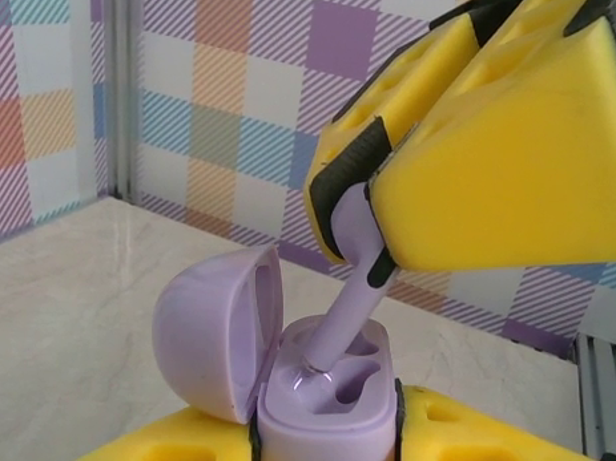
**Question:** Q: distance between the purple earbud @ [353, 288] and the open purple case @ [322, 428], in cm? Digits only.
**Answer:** 2.2

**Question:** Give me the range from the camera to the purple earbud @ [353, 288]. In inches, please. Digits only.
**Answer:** 3.1

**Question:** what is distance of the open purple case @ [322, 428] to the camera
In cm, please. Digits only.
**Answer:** 6.6

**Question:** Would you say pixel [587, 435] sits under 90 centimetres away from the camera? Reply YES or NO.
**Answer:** YES

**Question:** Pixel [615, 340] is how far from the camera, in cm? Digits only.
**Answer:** 66.2

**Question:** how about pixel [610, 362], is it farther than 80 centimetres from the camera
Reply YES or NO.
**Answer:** NO

